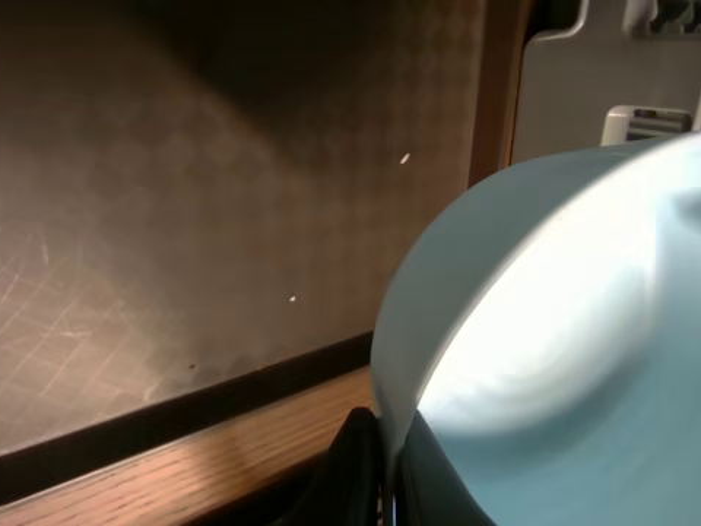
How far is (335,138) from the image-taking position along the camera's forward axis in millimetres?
219

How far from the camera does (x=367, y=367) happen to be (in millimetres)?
274

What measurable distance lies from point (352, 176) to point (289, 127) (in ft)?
0.134

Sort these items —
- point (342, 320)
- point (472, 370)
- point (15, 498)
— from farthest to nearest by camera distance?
point (342, 320) → point (15, 498) → point (472, 370)

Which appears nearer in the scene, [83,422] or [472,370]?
[472,370]

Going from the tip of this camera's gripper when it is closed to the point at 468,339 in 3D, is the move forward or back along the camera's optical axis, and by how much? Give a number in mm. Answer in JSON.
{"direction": "forward", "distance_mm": 28}

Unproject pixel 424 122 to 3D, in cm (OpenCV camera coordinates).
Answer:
(3.9, -7.3, 24.5)

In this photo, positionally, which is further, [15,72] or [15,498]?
[15,498]

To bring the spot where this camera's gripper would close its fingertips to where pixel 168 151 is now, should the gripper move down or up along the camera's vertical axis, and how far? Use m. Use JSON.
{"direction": "up", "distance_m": 0.076}

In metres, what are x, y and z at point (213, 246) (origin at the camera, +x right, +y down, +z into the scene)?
(-0.058, -0.007, 0.205)

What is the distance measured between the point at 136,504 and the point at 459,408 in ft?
0.607

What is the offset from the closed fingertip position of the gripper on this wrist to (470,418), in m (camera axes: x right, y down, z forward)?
(0.029, 0.010, 0.037)

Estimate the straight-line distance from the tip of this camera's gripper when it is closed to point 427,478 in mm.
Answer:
33

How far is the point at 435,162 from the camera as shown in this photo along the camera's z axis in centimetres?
25.9

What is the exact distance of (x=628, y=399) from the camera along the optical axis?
0.454ft

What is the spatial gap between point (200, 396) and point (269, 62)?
152 mm

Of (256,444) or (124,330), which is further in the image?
(256,444)

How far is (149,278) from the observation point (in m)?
0.195

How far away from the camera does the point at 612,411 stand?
13.9 centimetres

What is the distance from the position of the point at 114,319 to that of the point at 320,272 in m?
0.094

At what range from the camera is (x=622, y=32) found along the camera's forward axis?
22.6 centimetres

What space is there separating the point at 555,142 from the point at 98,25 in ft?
0.757

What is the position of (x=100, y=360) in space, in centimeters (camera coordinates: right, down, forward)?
(-10.0, 3.9, 19.5)

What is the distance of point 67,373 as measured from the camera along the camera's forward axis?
0.190 m

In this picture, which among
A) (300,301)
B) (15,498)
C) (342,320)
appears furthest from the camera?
(342,320)

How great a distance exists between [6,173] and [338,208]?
129mm

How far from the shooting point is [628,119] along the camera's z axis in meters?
0.238
